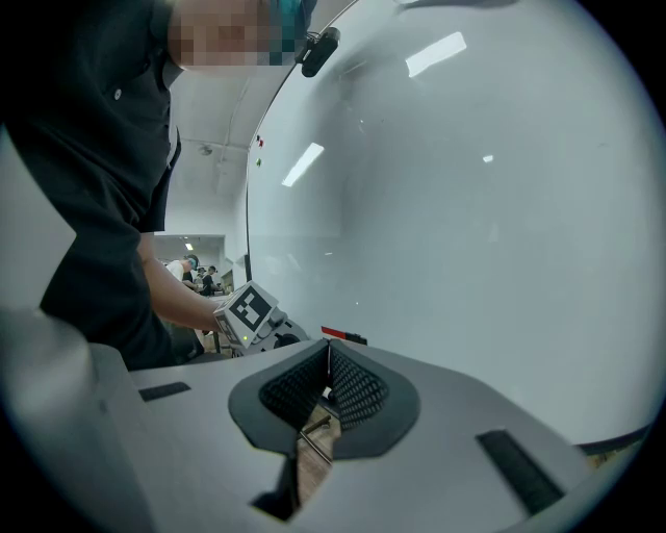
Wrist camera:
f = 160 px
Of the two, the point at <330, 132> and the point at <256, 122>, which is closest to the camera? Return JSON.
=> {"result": "point at <330, 132>"}
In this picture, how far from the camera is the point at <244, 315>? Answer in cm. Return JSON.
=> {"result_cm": 18.8}
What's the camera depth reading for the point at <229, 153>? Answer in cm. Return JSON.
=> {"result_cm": 181.2}
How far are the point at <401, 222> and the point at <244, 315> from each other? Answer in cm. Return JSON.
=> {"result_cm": 22.2}
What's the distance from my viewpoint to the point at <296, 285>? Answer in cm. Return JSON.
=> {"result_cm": 31.2}
